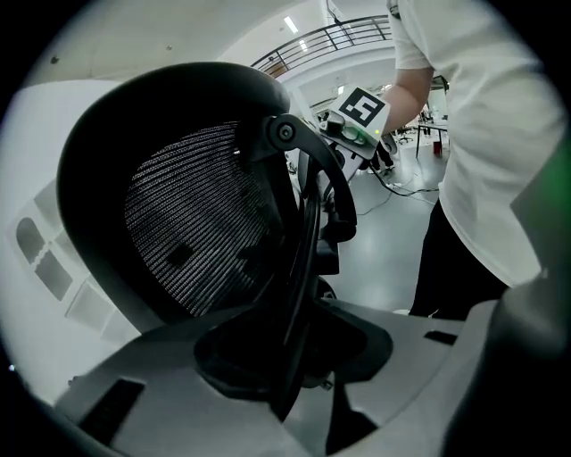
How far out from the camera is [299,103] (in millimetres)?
2801

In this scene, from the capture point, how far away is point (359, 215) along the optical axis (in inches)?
64.57
